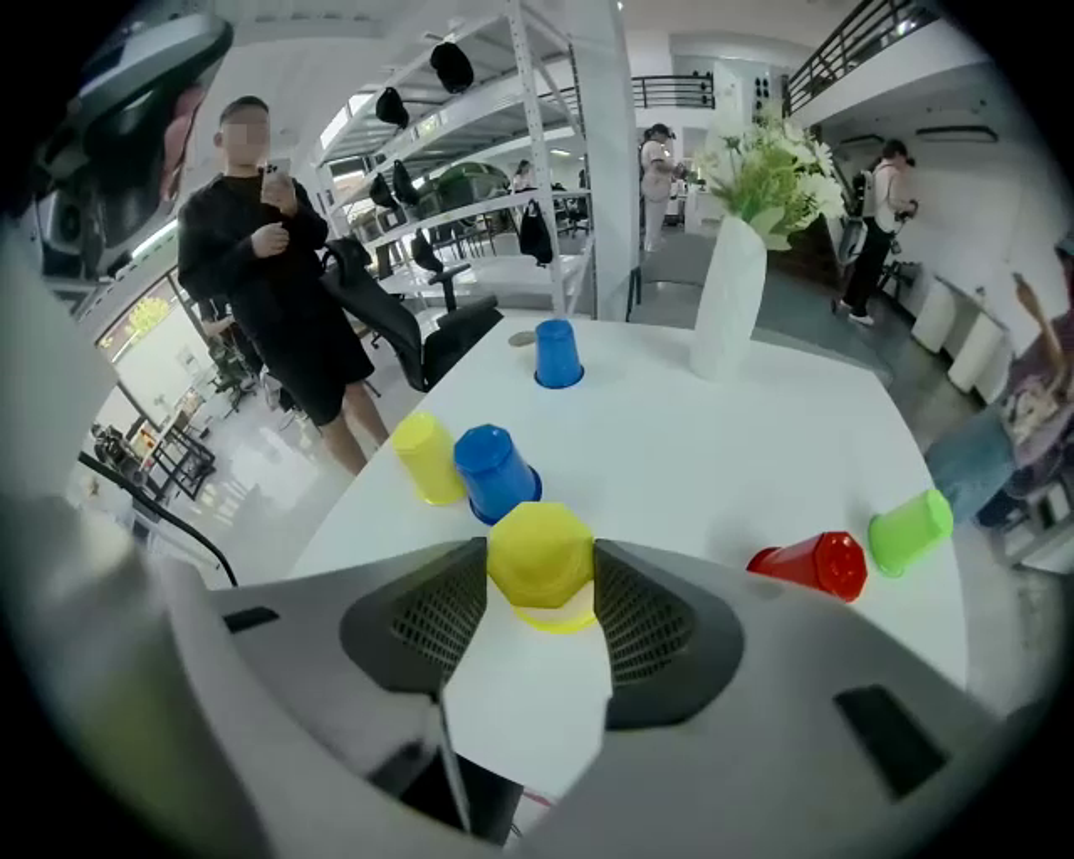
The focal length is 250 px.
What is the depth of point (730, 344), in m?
0.269
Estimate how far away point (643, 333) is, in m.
0.419
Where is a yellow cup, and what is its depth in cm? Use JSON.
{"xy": [423, 443], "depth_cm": 20.6}
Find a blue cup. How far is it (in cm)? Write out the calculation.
Position in the image: (497, 478)
Opposite edges: (466, 485), (519, 456)
Apparent span = sqrt((519 - 466)^2 + (485 - 456)^2) = 60 px
True span: about 4.8 cm
Depth = focal length * true span / apparent span = 250 * 4.8 / 60 = 20.0 cm
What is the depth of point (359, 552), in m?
0.213
